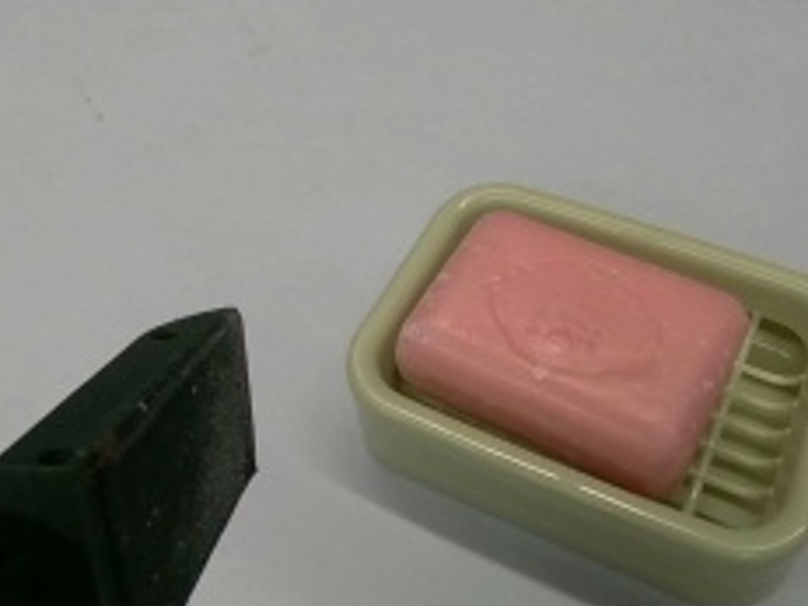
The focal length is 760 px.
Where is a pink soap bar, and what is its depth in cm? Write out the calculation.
Position in the image: (564, 341)
Edges: (432, 287), (715, 408)
Size in the image = sqrt((715 - 432)^2 + (408 - 287)^2) = 308 px
True size ≈ 7.5 cm
Distance = focal length * true size / size in the image = 760 * 7.5 / 308 = 18.5 cm
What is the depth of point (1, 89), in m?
0.320
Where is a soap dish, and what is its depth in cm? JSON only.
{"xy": [711, 544], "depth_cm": 16.7}
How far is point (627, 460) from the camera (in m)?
0.174
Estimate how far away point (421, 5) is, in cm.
33.4
